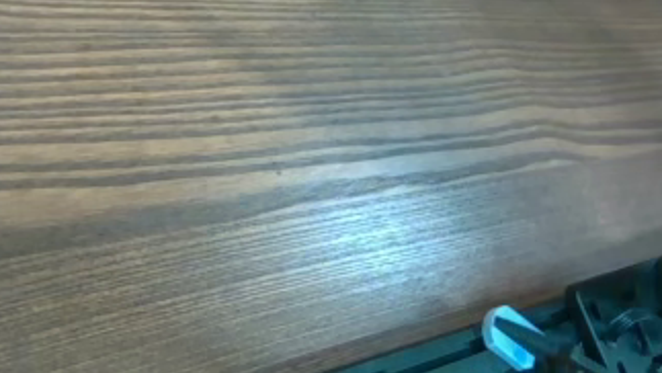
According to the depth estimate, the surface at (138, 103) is 33.3 centimeters from the camera.
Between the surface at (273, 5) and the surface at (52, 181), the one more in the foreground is the surface at (52, 181).
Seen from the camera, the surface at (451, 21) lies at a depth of 49.4 centimeters.
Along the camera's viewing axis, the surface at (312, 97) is 39.9 centimeters out.
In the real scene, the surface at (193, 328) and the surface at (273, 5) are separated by 20.7 centimeters, point to point.
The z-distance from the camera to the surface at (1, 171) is 28.3 centimeters.
